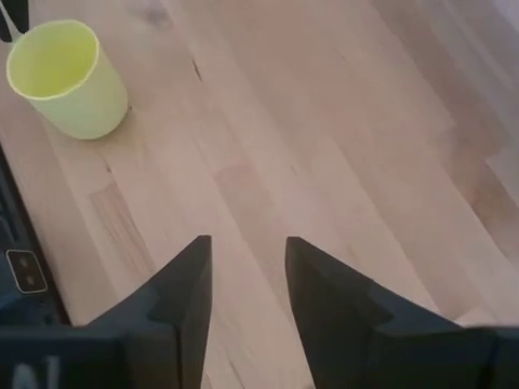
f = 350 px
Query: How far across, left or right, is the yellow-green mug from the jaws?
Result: 0.177 metres left.
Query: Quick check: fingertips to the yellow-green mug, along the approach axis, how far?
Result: Approximately 0.280 metres.
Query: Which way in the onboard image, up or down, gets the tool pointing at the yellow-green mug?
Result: Up.
